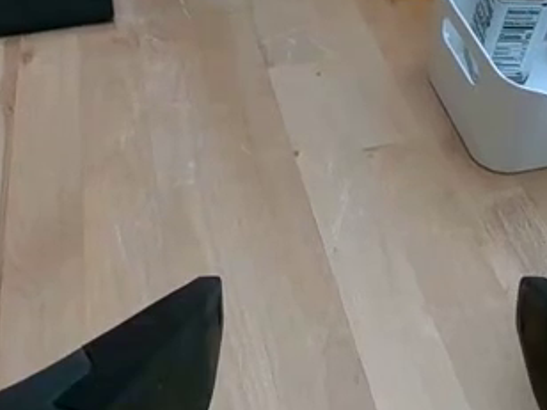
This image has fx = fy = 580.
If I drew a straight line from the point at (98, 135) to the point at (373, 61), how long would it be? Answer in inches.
8.5in
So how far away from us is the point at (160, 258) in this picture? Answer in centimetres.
34.8cm
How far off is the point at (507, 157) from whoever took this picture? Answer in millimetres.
362mm
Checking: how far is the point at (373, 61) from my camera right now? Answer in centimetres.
45.0cm
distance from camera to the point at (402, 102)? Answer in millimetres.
422mm
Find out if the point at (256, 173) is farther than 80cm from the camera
Nope
